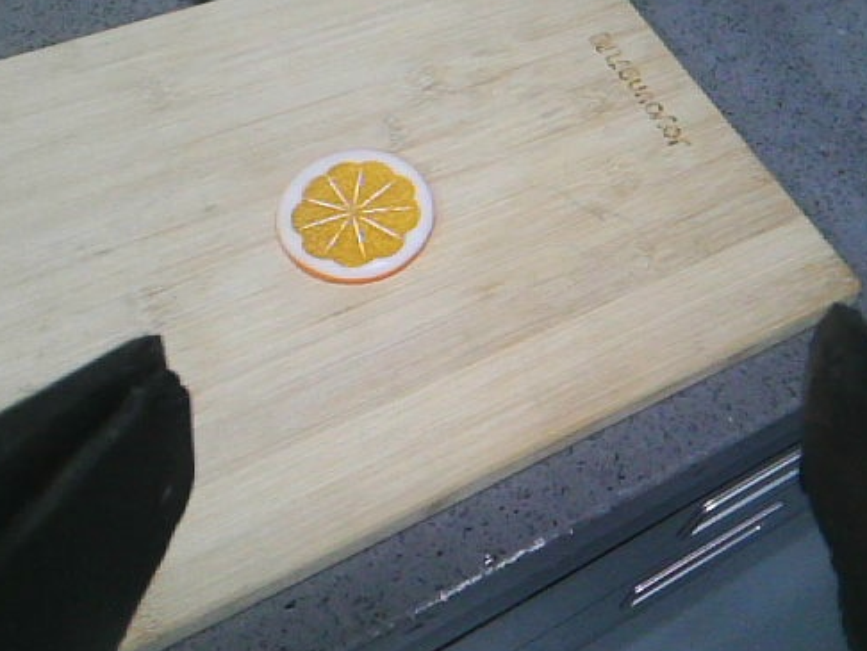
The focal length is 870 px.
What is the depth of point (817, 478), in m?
0.100
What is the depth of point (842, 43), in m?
0.413
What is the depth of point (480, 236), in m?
0.326
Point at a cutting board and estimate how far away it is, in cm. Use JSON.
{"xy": [616, 252], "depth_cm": 32.6}
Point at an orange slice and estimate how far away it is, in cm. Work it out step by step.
Pixel: (354, 213)
Endpoints: (277, 216), (432, 216)
Span in pixels = 432 - 277 = 155 px
Actual span ≈ 5.6 cm
Depth = focal length · actual span / span in pixels = 870 · 5.6 / 155 = 31.4 cm
